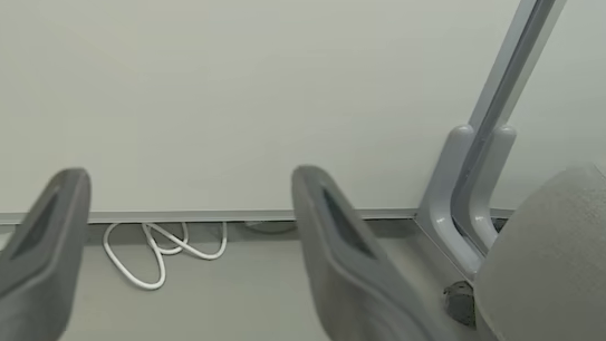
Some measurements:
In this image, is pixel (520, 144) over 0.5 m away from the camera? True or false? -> true
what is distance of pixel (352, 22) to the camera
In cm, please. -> 72.2 cm
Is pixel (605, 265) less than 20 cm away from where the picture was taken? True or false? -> false
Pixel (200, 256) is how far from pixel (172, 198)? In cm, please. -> 11.5 cm
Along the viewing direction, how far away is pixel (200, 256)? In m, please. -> 0.845 m
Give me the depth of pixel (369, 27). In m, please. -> 0.735 m
